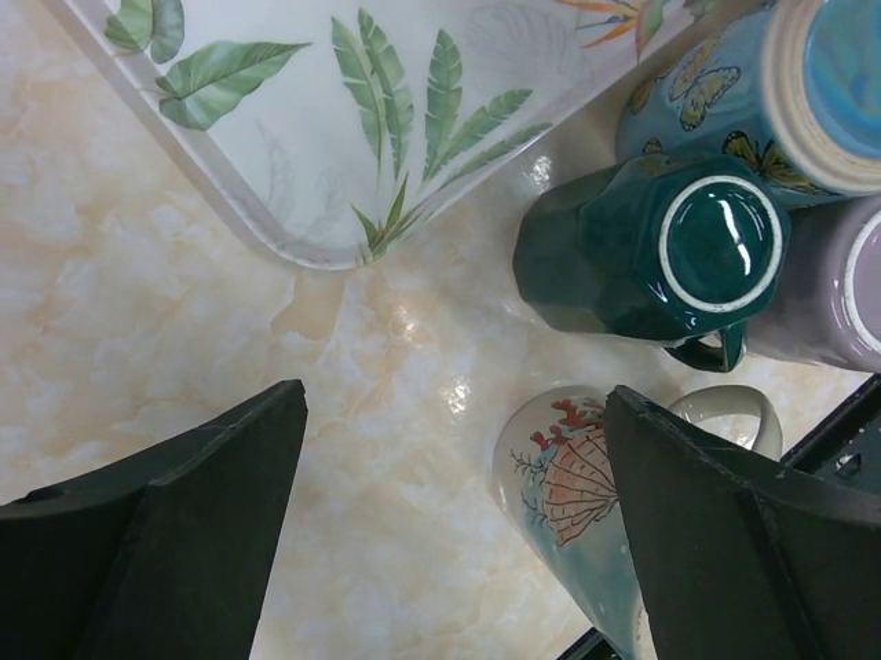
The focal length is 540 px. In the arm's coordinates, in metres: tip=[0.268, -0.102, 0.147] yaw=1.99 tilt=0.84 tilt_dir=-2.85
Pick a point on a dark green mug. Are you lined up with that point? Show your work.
Dark green mug: at (658, 248)
Spot straight below the gripper: (418, 357)
Offset right in the image ≈ 0.072 m
Offset up in the image ≈ 0.046 m
Image right, in the arm's axes = (cos(yaw), sin(yaw)) = (cos(1.99), sin(1.99)) = (-0.407, 0.913)
Image up, in the arm's axes = (-sin(yaw), cos(yaw)) = (-0.913, -0.407)
Move = offset right × image right + offset up × image up = 0.072 × (-0.407, 0.913) + 0.046 × (-0.913, -0.407) = (-0.071, 0.047) m
New position = tip + move = (0.268, -0.102) + (-0.071, 0.047) = (0.197, -0.055) m
Distance to move = √((-0.071)² + 0.047²) = 0.085 m
Lined up (within 0.02 m)? 0.085 ≥ 0.02, so no
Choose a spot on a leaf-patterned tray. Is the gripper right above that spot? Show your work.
Leaf-patterned tray: at (328, 123)
Spot straight below the gripper: (418, 357)
Offset right in the image ≈ -0.045 m
Offset up in the image ≈ 0.116 m
Image right, in the arm's axes = (cos(yaw), sin(yaw)) = (cos(1.99), sin(1.99)) = (-0.407, 0.913)
Image up, in the arm's axes = (-sin(yaw), cos(yaw)) = (-0.913, -0.407)
Move = offset right × image right + offset up × image up = -0.045 × (-0.407, 0.913) + 0.116 × (-0.913, -0.407) = (-0.088, -0.088) m
New position = tip + move = (0.268, -0.102) + (-0.088, -0.088) = (0.180, -0.190) m
Distance to move = √((-0.088)² + (-0.088)²) = 0.124 m
Lined up (within 0.02 m)? 0.124 ≥ 0.02, so no
